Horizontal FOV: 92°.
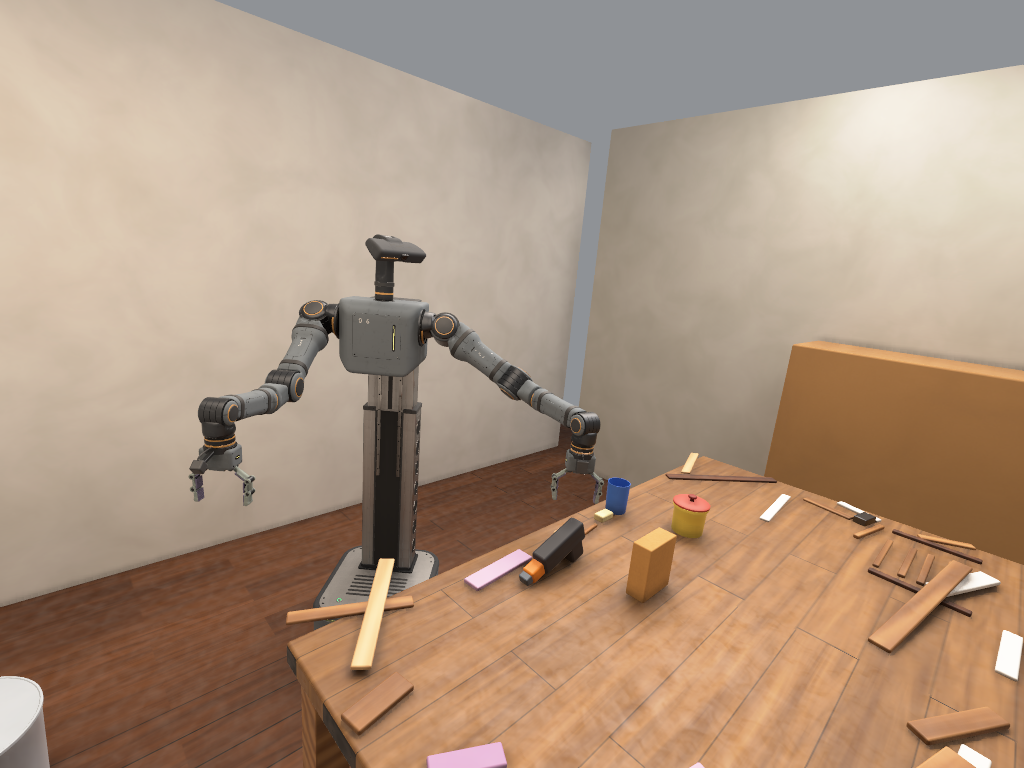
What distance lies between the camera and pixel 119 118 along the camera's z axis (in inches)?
74.74

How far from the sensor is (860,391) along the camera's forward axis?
215.3 cm

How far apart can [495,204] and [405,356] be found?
197.3cm

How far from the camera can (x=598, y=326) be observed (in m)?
3.605

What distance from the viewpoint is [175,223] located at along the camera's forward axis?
209.3cm

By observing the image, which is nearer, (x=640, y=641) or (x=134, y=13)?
(x=640, y=641)

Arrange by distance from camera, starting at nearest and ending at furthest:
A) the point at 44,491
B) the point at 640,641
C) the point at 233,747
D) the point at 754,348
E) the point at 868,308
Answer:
the point at 640,641, the point at 233,747, the point at 44,491, the point at 868,308, the point at 754,348

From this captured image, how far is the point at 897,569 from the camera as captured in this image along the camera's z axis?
140.9 centimetres

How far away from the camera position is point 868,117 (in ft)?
7.713

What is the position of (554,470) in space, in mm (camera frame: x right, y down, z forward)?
(326, 664, 3785)

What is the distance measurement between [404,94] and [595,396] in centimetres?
229.3

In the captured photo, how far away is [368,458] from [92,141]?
1584 mm

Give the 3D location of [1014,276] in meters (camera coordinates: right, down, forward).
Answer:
(2.097, -0.449, 2.057)

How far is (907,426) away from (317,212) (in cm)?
285.3

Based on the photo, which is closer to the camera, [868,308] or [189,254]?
[189,254]

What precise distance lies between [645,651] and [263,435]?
220.1cm

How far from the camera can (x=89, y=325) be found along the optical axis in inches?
77.76

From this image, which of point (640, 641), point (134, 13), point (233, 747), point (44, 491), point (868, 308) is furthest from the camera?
point (868, 308)

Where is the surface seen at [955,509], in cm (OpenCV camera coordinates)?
(176.8, 50.0, 196.5)

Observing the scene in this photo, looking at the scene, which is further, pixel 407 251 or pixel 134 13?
pixel 134 13

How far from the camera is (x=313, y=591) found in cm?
222.6

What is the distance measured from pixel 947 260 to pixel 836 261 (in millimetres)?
429

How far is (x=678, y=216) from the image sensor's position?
308.0 centimetres
